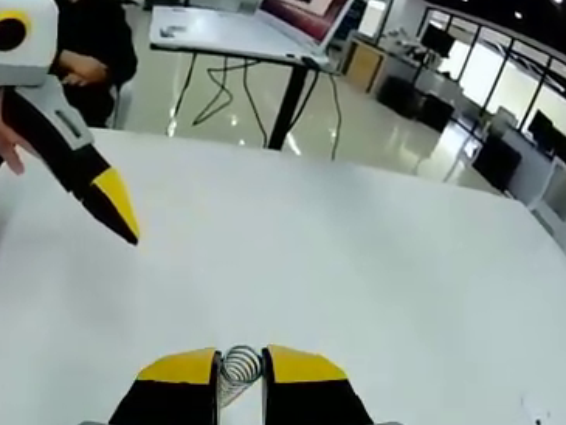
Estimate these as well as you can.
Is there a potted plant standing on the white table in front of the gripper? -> No, there is no potted plant on the table.
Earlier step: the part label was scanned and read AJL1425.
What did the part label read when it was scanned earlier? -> It read AJL1425.
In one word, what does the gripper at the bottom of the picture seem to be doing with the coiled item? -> Holding
Check if the spot at pixel (185, 244) is closer to camera than the spot at pixel (436, 55). -> yes
hey which is further back, the spot at pixel (179, 337) or the spot at pixel (31, 93) -> spot at pixel (179, 337)
Is the spring at pixel (244, 369) at a shallower depth than the spot at pixel (296, 295)? -> yes
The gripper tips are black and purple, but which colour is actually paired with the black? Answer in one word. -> Yellow
